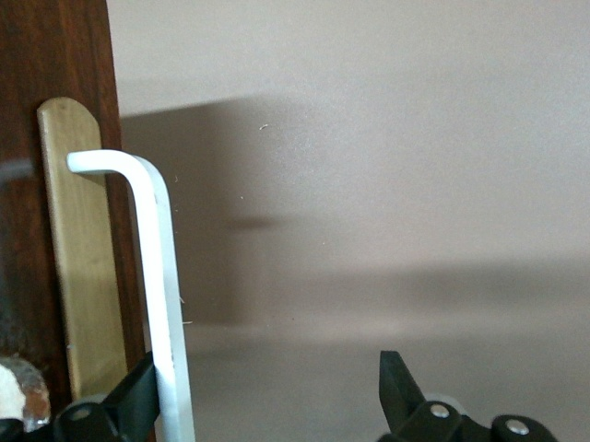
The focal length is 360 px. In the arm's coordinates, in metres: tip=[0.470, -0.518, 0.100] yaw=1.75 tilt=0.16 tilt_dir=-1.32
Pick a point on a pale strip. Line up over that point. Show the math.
Pale strip: at (78, 259)
Where the gripper would land: (307, 292)
Offset right in the picture ≈ -0.067 m
Offset up in the picture ≈ 0.054 m
Picture right, in the arm's axes = (cos(yaw), sin(yaw)) = (cos(1.75), sin(1.75)) = (-0.178, 0.984)
Picture up, in the arm's axes = (-sin(yaw), cos(yaw)) = (-0.984, -0.178)
Move = offset right × picture right + offset up × picture up = -0.067 × (-0.178, 0.984) + 0.054 × (-0.984, -0.178) = (-0.041, -0.076) m
Goal = tip + move = (0.470, -0.518) + (-0.041, -0.076) = (0.429, -0.594) m
Distance to move = √((-0.041)² + (-0.076)²) = 0.086 m
Lined up before moving (within 0.02 m)? 0.086 ≥ 0.02, so no
